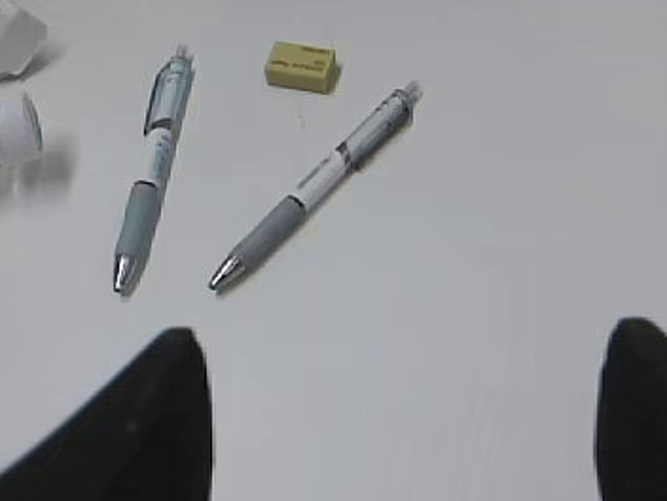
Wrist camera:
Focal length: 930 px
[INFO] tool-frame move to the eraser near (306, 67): 44 millimetres to the left / 57 millimetres down / 349 millimetres forward
